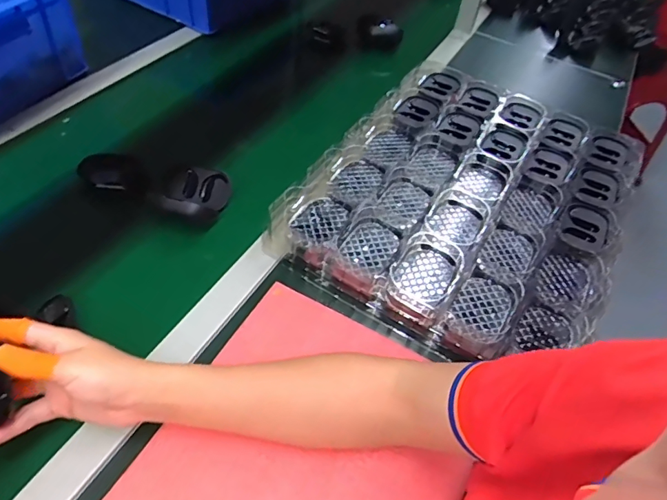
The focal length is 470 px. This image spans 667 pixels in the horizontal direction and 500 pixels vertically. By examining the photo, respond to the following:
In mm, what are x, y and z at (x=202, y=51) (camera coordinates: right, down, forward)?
(-276, -417, 991)

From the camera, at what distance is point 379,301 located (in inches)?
21.21

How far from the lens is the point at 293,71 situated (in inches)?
46.98

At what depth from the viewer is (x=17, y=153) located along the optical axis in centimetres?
68.8

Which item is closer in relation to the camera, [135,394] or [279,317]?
[135,394]

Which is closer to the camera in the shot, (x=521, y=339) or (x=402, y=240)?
(x=521, y=339)

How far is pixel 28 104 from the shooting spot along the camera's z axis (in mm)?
717

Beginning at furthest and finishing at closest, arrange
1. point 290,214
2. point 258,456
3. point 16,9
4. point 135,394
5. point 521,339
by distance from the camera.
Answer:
point 16,9 → point 290,214 → point 521,339 → point 258,456 → point 135,394

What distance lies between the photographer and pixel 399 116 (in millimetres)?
752

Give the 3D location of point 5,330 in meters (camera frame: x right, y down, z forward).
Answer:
(-0.269, 0.066, 0.387)

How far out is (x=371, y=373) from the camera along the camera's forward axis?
0.41 m

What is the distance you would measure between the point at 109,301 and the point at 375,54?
73.7 centimetres

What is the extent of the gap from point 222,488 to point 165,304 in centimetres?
27.8

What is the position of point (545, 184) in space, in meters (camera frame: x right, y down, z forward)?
(0.305, -0.094, 0.678)

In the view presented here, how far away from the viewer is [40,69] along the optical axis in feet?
2.35

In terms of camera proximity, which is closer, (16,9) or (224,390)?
(224,390)

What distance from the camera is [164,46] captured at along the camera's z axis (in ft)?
3.09

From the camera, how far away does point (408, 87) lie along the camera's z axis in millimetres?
816

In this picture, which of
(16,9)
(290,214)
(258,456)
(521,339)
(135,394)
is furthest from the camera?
(16,9)

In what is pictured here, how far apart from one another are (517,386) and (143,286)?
1.543ft

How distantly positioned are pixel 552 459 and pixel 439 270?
29.4 cm

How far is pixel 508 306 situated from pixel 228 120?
83.0cm

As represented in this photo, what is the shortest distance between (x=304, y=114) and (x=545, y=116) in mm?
583
